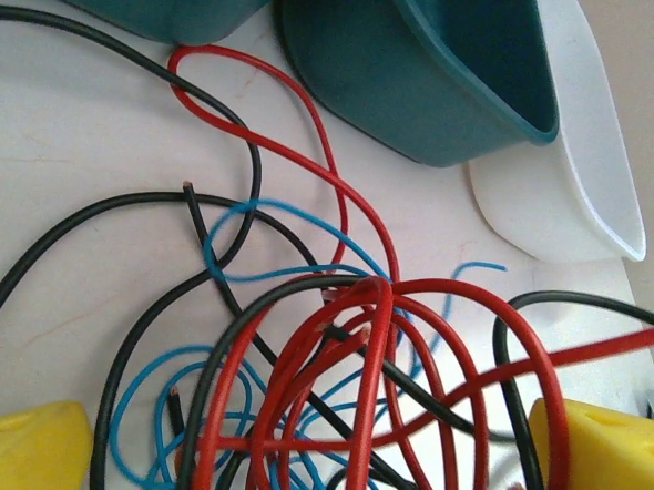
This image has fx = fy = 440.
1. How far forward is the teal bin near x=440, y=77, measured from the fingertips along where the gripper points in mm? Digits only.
112
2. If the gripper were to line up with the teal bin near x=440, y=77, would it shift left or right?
right
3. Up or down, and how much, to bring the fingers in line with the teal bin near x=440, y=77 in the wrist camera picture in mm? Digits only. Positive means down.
-63
